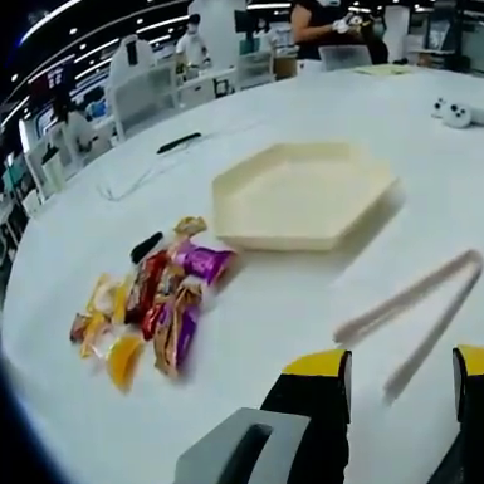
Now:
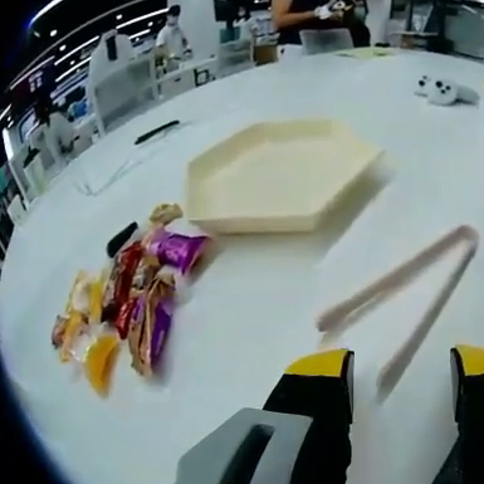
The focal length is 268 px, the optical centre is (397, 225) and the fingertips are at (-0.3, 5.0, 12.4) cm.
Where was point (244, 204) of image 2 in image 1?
[267, 222]
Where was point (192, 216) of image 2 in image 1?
[219, 232]
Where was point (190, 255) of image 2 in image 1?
[216, 268]
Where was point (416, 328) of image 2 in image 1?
[423, 341]
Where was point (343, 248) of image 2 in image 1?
[359, 268]
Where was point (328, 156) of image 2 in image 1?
[346, 179]
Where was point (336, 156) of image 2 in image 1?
[353, 179]
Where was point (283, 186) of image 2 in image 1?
[303, 207]
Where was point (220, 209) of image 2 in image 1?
[244, 226]
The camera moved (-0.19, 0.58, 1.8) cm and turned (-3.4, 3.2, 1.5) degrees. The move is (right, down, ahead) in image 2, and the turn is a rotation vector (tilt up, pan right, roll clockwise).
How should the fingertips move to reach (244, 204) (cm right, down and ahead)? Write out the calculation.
Same point in image 1: (267, 222)
Lens distortion: too large to triangulate
Estimated depth ~ 22.3 cm
Right of the camera ~ -14.4 cm
Down from the camera ~ -2.0 cm
From the fingertips = (right, down, depth) - fingertips = (-14.4, -2.0, 22.3) - (-0.3, 5.0, 12.4) = (-14.1, -7.0, 9.9) cm
Between the fingers? no
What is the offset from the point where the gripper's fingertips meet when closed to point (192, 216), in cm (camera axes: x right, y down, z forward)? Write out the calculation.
Same point in image 1: (219, 232)
Lens distortion: too large to triangulate
Estimated depth ~ 17.8 cm
Right of the camera ~ -17.3 cm
Down from the camera ~ -0.7 cm
From the fingertips = (right, down, depth) - fingertips = (-17.3, -0.7, 17.8) - (-0.3, 5.0, 12.4) = (-17.0, -5.7, 5.4) cm
Between the fingers? no
